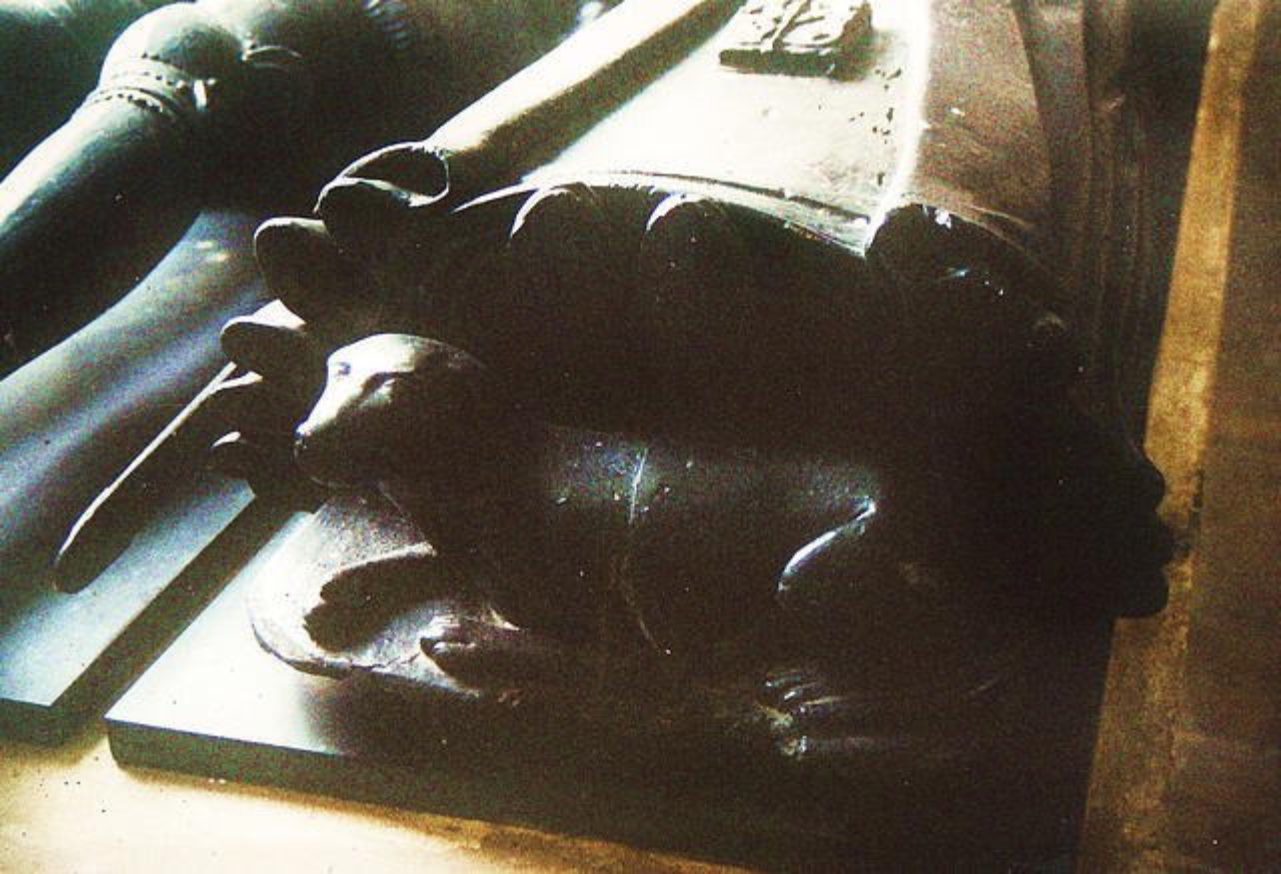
Longest visible extent of the carved dog sculpture? Report lengths in millimetres. Number only. 400
Find the depth of the carved dog sculpture. Report lengths in millimetres. Number only. 1106
